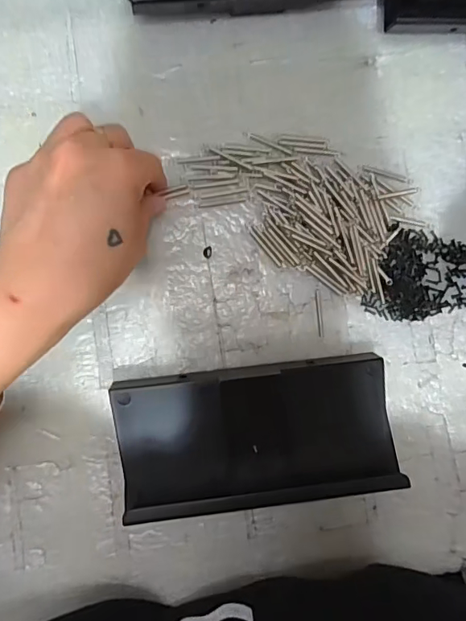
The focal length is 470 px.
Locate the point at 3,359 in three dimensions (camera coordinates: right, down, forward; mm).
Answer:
(-102, 21, 209)

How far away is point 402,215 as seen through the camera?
0.317 m

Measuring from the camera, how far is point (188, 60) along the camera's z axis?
0.316 meters

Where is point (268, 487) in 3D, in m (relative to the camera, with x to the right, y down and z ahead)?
(0.021, 0.106, 0.290)

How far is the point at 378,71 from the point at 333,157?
0.232 ft

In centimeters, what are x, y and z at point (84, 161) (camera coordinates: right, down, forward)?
(-7.2, -7.2, 22.5)

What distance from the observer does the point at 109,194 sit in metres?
0.225

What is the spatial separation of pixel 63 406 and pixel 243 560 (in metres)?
0.147

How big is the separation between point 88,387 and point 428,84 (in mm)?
307

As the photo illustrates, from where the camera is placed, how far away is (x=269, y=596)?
299mm

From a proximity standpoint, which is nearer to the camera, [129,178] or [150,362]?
[129,178]

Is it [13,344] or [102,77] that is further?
[102,77]

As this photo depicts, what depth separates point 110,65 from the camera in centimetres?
31.3

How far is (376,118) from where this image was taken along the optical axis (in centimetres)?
32.3

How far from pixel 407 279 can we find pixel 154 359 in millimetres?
175

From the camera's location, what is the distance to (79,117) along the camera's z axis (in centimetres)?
25.9

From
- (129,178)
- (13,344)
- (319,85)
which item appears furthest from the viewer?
(319,85)

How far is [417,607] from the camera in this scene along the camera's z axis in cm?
28.8

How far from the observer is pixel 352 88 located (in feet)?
1.061

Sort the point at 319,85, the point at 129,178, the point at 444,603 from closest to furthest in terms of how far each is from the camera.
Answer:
the point at 129,178 < the point at 444,603 < the point at 319,85

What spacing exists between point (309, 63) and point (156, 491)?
29.7 cm

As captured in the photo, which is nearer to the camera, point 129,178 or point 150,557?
point 129,178
